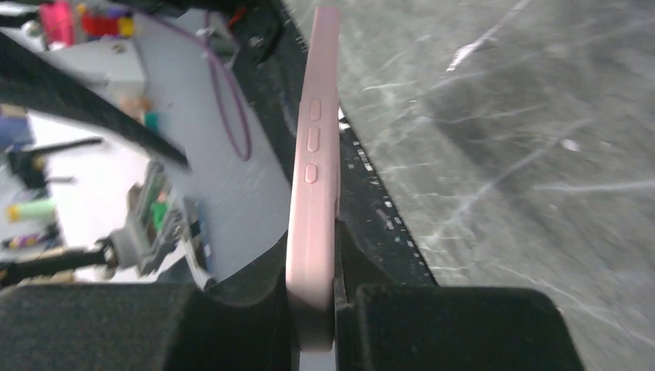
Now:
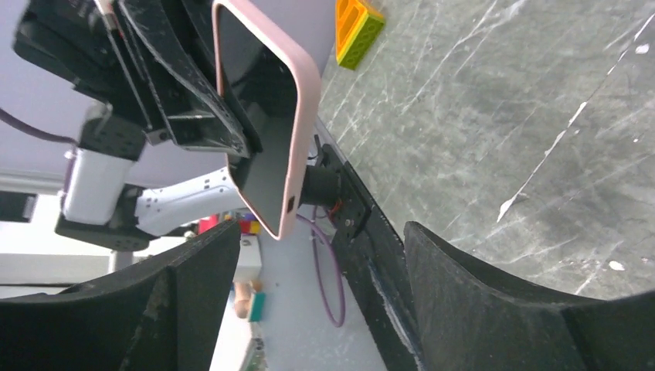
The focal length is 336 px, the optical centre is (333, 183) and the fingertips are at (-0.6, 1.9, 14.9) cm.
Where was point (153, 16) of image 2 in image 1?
out of view
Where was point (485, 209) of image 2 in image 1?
[437, 51]
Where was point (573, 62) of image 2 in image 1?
out of view
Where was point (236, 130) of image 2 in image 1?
out of view
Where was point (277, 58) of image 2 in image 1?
out of view
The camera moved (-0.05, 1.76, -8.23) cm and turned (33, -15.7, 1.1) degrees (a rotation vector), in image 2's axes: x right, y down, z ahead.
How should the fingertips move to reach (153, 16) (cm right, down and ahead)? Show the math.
In image 1: out of view, so can't triangulate
Depth by eye: about 20.5 cm
Right of the camera: about -11.1 cm
Down from the camera: about -10.3 cm
Offset = (right, down, depth) - fingertips = (-11.1, -10.3, 20.5) - (-0.6, 1.9, 14.9) = (-10.5, -12.2, 5.6) cm
Between the fingers? no
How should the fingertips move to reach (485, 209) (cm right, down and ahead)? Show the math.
In image 1: (437, 51)
Lens distortion: small
With the camera's turn undone = (437, 51) rotated by (-33, 15.7, -1.1) degrees = (542, 246)
Parallax in x = 542 - 485 = 57 px
Pixels from centre = 542 - 333 = 209 px
Depth = (focal length * move right - pixels from centre * move ahead) / parallax = (336 * (-0.05) - 209 * (-8.23)) / 57 = (-16.8 - (-1720.07)) / 57 = 1703.27 / 57 = 29.9 cm
Right of the camera = (x - centre x) * depth / focal length = (485 - 333) * 29.9 / 336 = 13.5 cm
Down from the camera = (y - centre y) * depth / focal length = (209 - 183) * 29.9 / 336 = 2.3 cm
Offset = (right, down, depth) - fingertips = (13.5, 2.3, 29.9) - (-0.6, 1.9, 14.9) = (14.1, 0.4, 15.0) cm
Between the fingers? no
